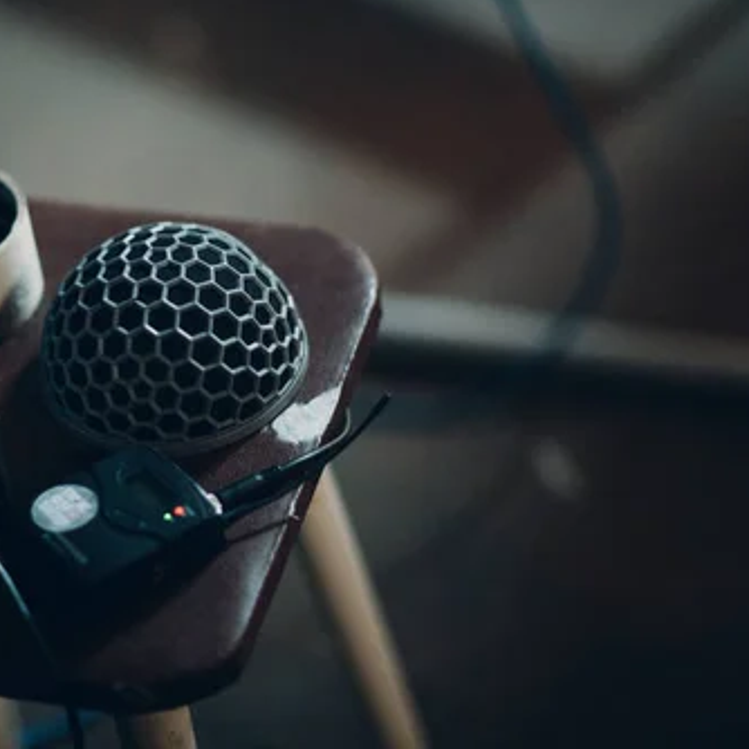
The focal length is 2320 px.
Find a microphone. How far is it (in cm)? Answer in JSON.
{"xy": [171, 341], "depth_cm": 94.6}
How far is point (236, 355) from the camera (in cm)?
95.5
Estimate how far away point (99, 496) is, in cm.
93.8
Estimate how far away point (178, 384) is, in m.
0.952
